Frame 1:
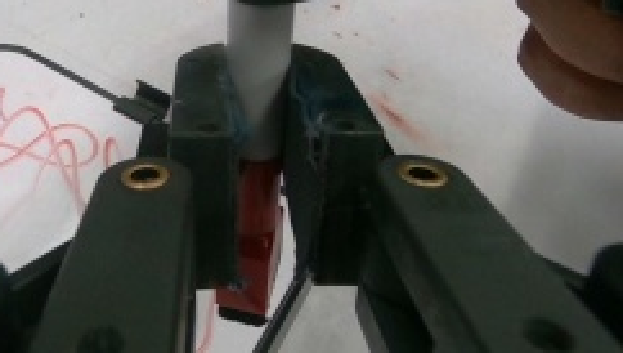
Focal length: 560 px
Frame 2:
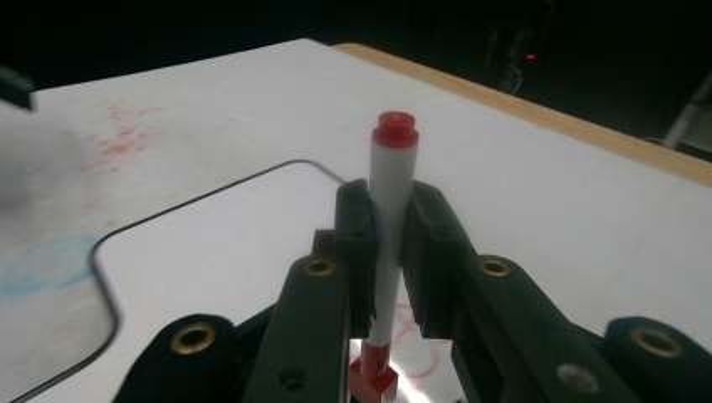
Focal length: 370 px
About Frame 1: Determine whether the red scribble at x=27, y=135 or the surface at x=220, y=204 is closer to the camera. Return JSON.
{"answer": "surface at x=220, y=204"}
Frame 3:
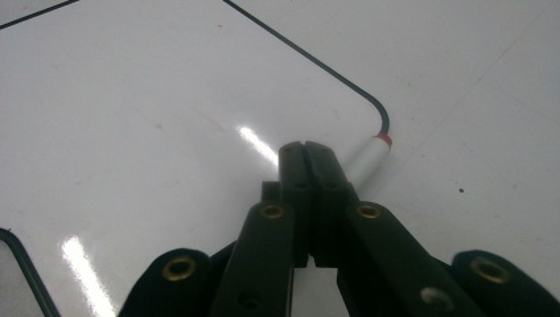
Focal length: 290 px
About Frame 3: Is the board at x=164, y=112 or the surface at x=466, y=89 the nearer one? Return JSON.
{"answer": "board at x=164, y=112"}
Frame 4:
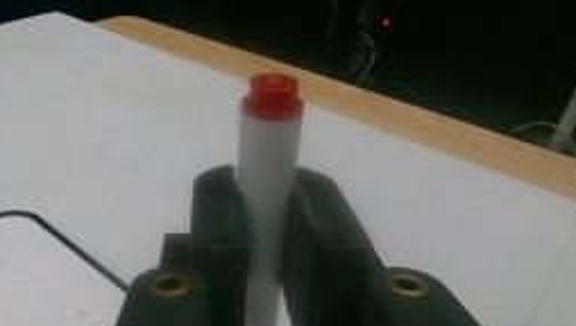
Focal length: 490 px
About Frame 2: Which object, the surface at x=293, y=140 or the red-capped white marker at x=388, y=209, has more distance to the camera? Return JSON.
{"answer": "surface at x=293, y=140"}
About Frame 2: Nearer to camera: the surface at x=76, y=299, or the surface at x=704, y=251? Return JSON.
{"answer": "surface at x=76, y=299"}
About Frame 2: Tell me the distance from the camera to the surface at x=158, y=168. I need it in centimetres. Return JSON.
{"answer_cm": 28.5}
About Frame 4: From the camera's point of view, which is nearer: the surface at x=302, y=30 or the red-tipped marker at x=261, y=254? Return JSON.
{"answer": "red-tipped marker at x=261, y=254"}
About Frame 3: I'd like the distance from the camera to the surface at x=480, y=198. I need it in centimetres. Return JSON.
{"answer_cm": 12.8}
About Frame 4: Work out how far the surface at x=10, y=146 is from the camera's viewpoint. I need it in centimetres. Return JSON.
{"answer_cm": 28.7}
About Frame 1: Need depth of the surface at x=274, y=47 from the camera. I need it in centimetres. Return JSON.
{"answer_cm": 9.1}
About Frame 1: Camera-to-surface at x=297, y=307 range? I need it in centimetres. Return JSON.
{"answer_cm": 18.2}
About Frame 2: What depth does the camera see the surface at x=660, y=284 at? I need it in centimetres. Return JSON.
{"answer_cm": 20.6}
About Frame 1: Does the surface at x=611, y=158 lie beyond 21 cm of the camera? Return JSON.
{"answer": true}
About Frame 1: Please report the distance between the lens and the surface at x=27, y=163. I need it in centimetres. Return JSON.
{"answer_cm": 18.2}
